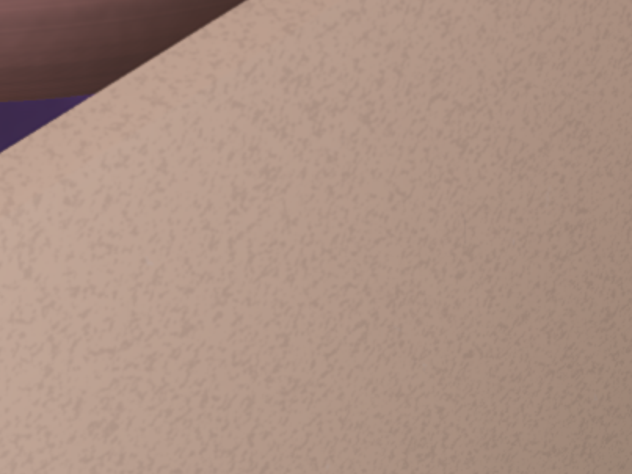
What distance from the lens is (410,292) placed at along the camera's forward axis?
366 mm

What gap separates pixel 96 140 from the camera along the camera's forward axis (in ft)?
0.97

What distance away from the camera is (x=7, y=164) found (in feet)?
0.96

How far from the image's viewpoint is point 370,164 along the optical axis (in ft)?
1.11

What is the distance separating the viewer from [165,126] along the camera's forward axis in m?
0.30
